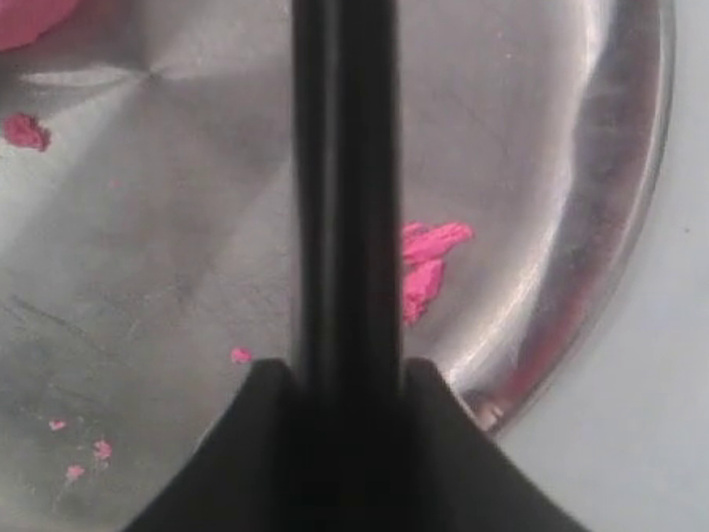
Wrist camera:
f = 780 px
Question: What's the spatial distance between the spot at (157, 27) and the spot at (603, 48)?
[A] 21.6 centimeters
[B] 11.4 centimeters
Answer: B

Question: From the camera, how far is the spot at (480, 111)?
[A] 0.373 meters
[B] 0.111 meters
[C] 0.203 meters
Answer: C

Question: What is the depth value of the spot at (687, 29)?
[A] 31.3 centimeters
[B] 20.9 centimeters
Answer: B

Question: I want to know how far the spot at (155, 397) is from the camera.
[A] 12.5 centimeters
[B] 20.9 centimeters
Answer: B

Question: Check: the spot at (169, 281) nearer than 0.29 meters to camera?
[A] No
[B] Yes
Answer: B

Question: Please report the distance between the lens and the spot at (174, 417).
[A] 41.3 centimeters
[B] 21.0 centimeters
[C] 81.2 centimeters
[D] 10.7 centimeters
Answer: B

